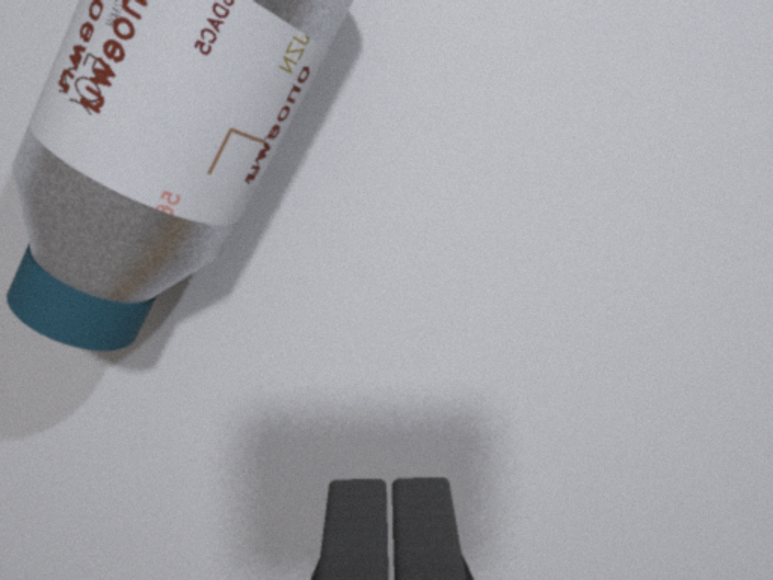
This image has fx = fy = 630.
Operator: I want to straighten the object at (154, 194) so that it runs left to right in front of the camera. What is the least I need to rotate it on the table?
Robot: 60°.
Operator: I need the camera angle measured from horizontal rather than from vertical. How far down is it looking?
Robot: 75°.
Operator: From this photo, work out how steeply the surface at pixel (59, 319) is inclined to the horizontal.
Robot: 9°.
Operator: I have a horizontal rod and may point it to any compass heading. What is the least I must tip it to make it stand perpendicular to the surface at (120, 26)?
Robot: 74°.
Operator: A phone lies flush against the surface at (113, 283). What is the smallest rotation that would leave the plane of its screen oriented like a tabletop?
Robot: 42°.
